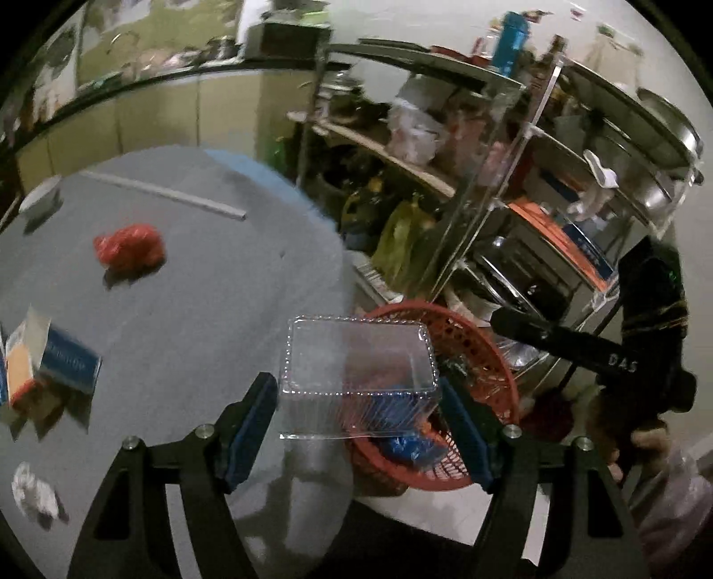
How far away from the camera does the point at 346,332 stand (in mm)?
120

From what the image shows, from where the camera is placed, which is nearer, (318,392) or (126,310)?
(318,392)

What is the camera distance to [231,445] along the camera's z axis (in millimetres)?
70

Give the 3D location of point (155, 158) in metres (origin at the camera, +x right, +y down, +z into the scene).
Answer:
(-0.424, -0.310, 0.399)

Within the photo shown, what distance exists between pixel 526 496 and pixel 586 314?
23.05 inches

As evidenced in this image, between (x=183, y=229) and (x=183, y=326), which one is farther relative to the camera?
(x=183, y=229)

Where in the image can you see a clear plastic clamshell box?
(357, 374)

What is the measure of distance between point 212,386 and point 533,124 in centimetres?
61.8

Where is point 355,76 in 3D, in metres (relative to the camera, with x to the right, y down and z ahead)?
(0.001, -1.262, 1.120)

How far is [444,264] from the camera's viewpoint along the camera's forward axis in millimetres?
658

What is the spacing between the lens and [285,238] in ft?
0.98

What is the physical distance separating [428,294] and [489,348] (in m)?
0.41

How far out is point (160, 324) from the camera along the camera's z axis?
0.20 metres

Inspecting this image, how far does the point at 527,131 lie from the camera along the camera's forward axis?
14.17 inches

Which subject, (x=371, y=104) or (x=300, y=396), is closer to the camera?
(x=300, y=396)

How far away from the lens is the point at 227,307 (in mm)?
230

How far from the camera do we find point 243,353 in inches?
8.12

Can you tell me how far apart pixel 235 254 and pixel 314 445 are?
8.25 inches
